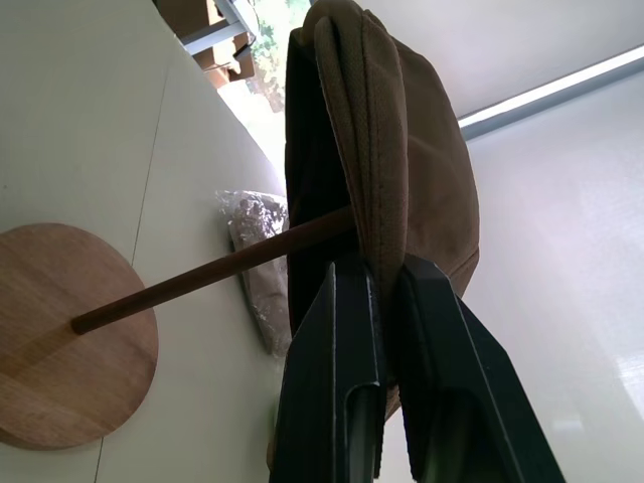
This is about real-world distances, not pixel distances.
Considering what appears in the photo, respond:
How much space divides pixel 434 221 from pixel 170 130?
45.0 cm

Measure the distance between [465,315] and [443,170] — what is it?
0.248 feet

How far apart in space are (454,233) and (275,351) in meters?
0.407

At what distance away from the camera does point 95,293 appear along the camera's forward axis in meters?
0.278

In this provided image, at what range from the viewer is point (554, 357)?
628 millimetres

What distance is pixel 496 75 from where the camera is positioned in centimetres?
97.7

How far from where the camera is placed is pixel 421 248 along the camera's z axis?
12.5 cm

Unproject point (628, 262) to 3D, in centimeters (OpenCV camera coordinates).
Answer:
(52.3, 3.3, 67.2)

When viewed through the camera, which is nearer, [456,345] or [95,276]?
[456,345]

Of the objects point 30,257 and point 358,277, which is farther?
point 30,257

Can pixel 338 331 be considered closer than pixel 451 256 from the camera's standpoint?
Yes

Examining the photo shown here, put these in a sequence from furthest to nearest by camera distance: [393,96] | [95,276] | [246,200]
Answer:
1. [246,200]
2. [95,276]
3. [393,96]

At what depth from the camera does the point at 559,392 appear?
1.941 feet

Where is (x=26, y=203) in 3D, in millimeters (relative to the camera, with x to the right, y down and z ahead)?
(-195, -26, 262)

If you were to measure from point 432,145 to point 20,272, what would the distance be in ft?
0.789

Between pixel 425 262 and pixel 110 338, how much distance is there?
26.3 cm

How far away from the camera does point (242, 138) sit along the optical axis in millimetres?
755

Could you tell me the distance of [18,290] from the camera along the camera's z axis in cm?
22.6

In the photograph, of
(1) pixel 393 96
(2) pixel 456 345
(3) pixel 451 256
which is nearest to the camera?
(2) pixel 456 345

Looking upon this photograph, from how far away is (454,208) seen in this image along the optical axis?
0.135 meters

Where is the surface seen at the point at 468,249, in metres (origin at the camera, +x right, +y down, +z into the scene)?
(0.052, 0.002, 0.140)

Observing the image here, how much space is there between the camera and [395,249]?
0.084 metres

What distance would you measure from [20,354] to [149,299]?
0.072 metres
